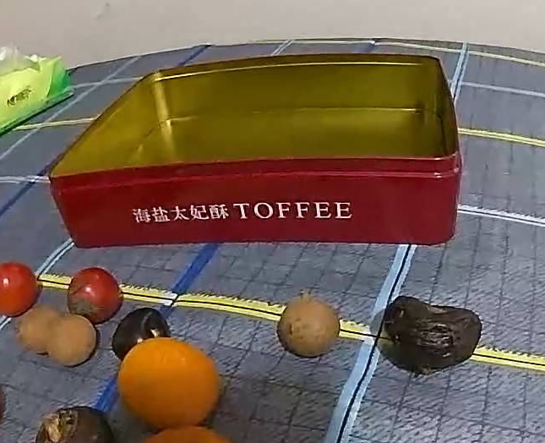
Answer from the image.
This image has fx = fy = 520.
distance from the red toffee tin at pixel x=264, y=213 to the spot at x=493, y=167 ... 16.2 cm
the red toffee tin at pixel x=264, y=213 distance to camera ... 27.3 cm
dist the spot at x=521, y=423 to the green tissue pack at pixel x=14, y=96 ... 58.6 cm
